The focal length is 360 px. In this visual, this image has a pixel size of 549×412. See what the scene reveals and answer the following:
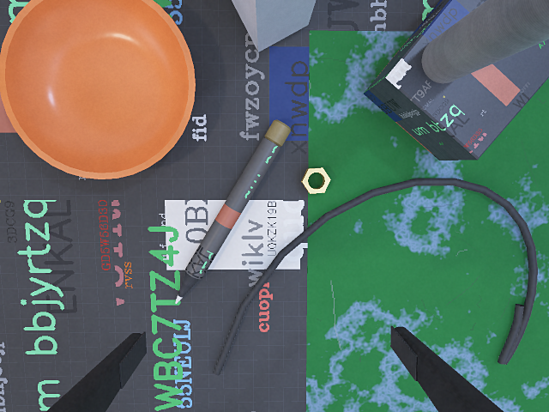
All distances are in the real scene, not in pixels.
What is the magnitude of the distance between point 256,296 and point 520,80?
0.530 feet

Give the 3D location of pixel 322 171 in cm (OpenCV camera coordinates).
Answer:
(2.4, -1.8, 18.7)

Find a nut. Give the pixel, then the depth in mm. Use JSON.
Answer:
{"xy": [324, 180], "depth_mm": 189}

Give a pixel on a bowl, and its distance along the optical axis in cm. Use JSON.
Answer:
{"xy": [97, 84], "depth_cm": 18.2}

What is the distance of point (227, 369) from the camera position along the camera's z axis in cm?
20.6

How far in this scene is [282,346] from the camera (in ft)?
0.673

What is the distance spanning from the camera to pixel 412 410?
0.211 metres

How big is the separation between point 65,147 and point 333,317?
165mm

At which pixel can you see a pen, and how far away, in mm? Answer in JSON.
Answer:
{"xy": [234, 205], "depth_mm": 185}

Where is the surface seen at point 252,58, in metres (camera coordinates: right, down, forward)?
(-0.011, -0.075, 0.187)

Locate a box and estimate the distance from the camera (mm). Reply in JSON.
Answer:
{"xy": [461, 102], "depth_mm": 156}

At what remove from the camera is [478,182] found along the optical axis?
0.646 ft

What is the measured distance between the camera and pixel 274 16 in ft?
0.494

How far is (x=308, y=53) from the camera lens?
18.7 centimetres

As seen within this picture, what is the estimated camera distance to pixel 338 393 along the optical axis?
0.685ft

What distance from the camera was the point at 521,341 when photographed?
0.683 feet

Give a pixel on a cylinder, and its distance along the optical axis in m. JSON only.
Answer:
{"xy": [485, 38], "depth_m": 0.110}

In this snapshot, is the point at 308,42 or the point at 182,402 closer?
the point at 308,42

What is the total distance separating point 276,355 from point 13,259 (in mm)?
152

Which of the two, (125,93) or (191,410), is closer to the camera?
(125,93)

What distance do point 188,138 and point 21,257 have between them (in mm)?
110
